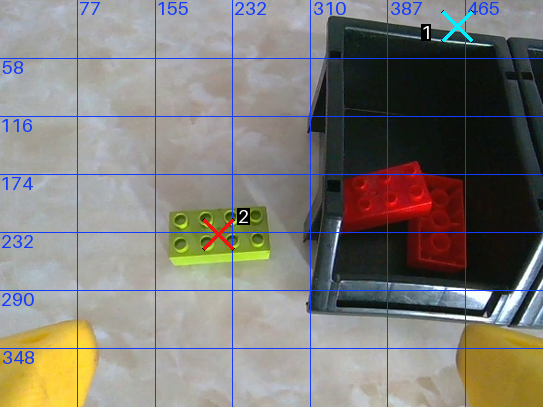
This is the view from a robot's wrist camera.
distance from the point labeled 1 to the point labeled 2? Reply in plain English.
It's about 31.9 cm.

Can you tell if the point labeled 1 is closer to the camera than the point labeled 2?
no

